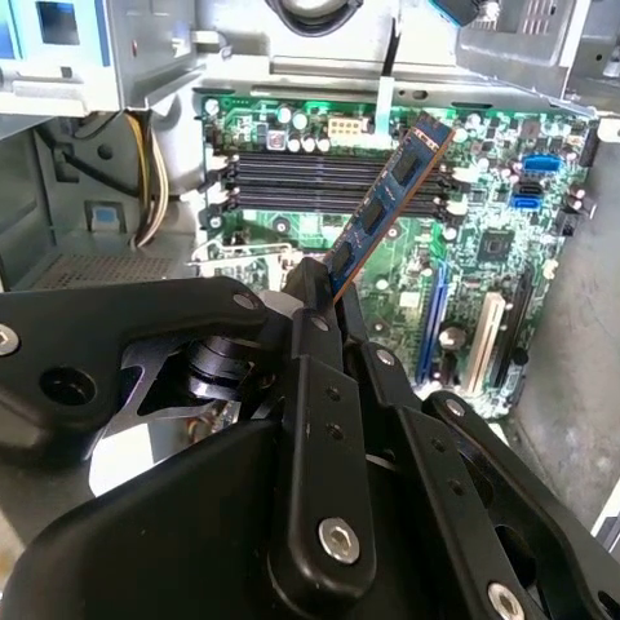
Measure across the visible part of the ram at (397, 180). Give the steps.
Actual span ≈ 5.2 cm
Endpoints: (329, 279), (440, 121)
Apparent span = √((440 − 329)² + (279 − 121)²) = 193 px
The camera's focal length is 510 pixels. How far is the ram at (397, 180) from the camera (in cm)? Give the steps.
Depth = focal length × actual span ÷ apparent span = 510 × 5.2 ÷ 193 = 13.7 cm
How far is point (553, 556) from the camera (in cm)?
8.4
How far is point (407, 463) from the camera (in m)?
0.09
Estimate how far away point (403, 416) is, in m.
0.10
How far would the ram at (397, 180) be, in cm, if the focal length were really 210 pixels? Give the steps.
Depth = focal length × actual span ÷ apparent span = 210 × 5.2 ÷ 193 = 5.7 cm
